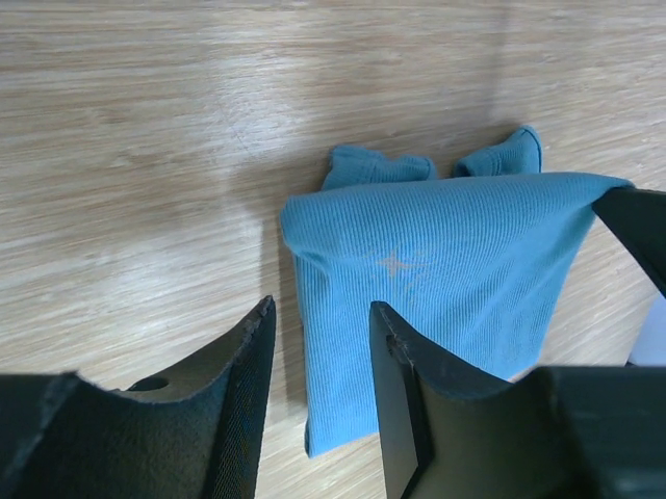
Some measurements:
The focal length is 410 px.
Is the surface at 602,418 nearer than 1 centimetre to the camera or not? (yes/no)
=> No
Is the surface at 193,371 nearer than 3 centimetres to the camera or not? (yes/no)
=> No
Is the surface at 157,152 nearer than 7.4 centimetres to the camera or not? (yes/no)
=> No
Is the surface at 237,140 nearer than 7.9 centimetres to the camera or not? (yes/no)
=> No
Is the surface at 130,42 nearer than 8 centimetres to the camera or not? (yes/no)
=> No
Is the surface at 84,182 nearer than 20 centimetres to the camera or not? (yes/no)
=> Yes
